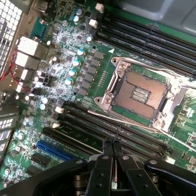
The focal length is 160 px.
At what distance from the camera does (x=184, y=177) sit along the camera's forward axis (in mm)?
84

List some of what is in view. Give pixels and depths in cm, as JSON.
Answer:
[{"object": "empty CPU socket", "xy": [139, 93], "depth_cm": 20.2}, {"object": "blue connector", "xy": [53, 150], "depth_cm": 21.3}]

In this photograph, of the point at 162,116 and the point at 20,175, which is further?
the point at 20,175

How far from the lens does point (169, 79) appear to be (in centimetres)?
19.7

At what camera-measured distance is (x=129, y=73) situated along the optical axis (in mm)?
202

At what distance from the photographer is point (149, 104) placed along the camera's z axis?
200 mm

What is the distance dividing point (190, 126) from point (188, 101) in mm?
31

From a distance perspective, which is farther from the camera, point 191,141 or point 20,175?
point 20,175

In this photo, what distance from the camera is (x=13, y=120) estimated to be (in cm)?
22.1

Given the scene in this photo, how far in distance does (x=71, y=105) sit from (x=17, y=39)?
0.338 ft

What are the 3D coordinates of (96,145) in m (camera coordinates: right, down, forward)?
(-0.001, 0.057, 0.194)

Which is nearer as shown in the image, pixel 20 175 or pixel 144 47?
pixel 144 47

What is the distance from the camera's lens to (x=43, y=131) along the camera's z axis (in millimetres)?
215

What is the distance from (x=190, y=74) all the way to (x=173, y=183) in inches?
5.66

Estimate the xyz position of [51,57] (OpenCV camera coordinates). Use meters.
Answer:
(-0.063, -0.055, 0.218)

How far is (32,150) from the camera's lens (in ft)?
0.75

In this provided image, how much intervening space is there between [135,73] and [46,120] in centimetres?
13.7

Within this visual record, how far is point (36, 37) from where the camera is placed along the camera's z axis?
21.8 centimetres
